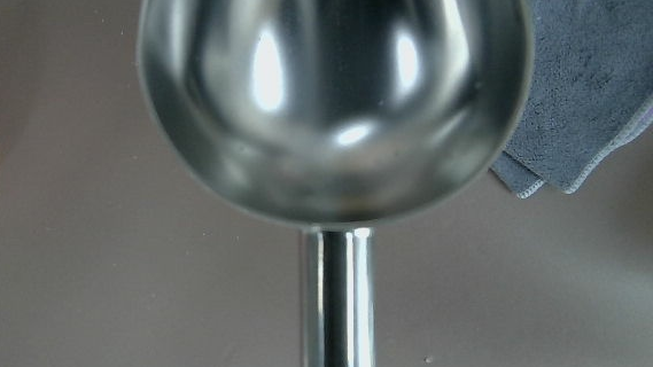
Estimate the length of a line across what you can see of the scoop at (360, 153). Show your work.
Real size ≈ 8.8 cm
Edges: (179, 153), (496, 153)
Apparent size = 496 - 179 = 317 px
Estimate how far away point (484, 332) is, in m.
0.393
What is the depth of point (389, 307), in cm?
38.5
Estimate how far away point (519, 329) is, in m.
0.393
